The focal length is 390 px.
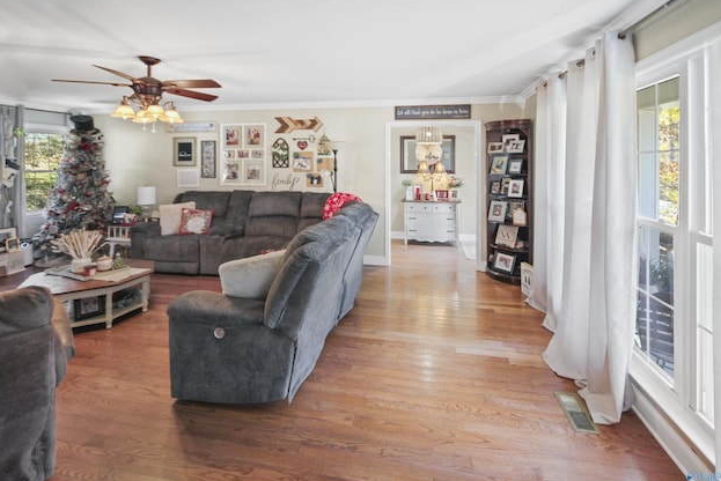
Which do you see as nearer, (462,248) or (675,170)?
(675,170)

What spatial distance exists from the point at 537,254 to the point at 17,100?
23.9ft

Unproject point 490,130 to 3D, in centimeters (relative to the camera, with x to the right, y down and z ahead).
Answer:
(166, -142, 497)

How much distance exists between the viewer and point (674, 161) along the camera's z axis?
2080 millimetres

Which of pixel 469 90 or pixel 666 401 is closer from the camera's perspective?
pixel 666 401

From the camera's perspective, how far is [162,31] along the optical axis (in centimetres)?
294

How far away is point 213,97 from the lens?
3936mm

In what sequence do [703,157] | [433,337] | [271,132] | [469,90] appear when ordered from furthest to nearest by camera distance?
[271,132], [469,90], [433,337], [703,157]

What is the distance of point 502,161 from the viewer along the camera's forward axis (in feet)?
16.1

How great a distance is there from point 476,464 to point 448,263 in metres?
4.40

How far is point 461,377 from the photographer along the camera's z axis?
2.58m

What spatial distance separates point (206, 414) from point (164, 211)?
4.11 metres

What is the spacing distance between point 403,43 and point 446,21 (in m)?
0.54

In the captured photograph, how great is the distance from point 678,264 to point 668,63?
1.03m

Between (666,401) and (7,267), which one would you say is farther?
(7,267)

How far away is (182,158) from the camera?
6380 millimetres

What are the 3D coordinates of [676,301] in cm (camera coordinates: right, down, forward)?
(161, 31, 196)

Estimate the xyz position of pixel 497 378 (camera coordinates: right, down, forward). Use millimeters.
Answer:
(905, 917, 2562)

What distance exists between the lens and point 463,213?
8079mm

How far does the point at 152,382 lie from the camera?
2501mm

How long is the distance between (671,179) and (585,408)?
53.8 inches

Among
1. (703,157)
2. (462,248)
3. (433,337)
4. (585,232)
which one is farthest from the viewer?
(462,248)

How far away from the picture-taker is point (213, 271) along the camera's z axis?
17.0 ft
